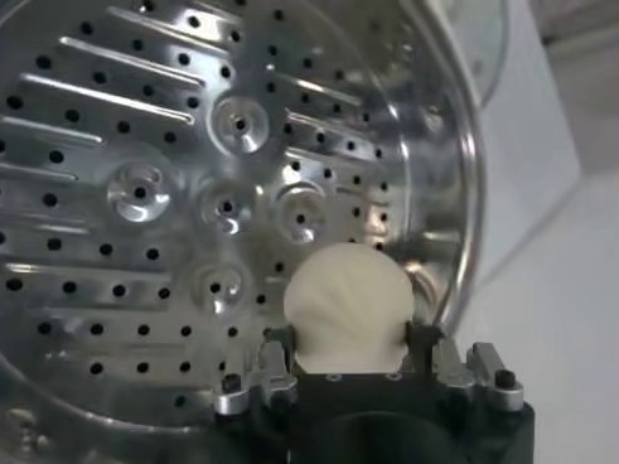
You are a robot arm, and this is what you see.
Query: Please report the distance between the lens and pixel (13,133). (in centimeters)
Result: 21.8 centimeters, roughly.
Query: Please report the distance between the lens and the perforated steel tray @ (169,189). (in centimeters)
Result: 25.3 centimeters, roughly.
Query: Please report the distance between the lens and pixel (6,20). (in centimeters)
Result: 20.9 centimeters, roughly.
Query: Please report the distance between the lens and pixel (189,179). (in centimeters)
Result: 25.7 centimeters, roughly.
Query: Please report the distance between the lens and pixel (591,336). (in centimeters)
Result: 42.0 centimeters, roughly.
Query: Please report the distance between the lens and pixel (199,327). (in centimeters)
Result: 27.0 centimeters, roughly.
